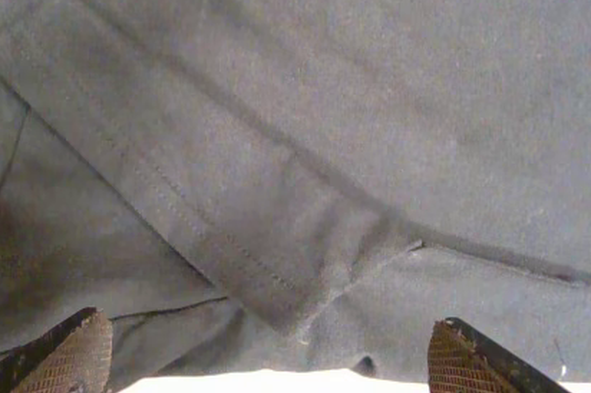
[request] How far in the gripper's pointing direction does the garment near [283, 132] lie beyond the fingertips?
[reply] Close to 5in.
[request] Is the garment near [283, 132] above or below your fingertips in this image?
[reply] The garment near [283, 132] appears above the fingertips in the image.
